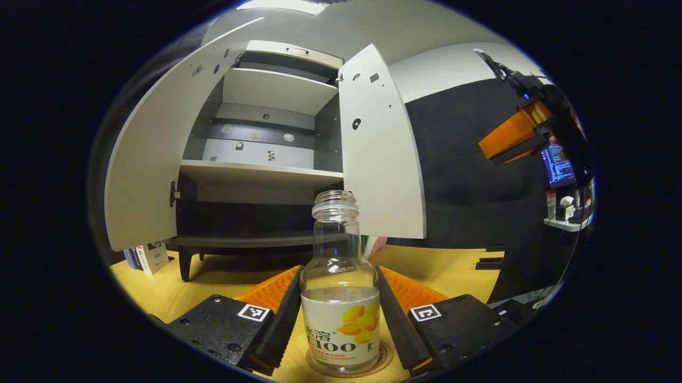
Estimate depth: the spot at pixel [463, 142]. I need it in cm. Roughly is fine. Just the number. 91
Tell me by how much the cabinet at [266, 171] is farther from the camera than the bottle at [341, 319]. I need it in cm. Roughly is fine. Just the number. 32
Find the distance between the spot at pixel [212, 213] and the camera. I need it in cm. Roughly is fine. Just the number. 49
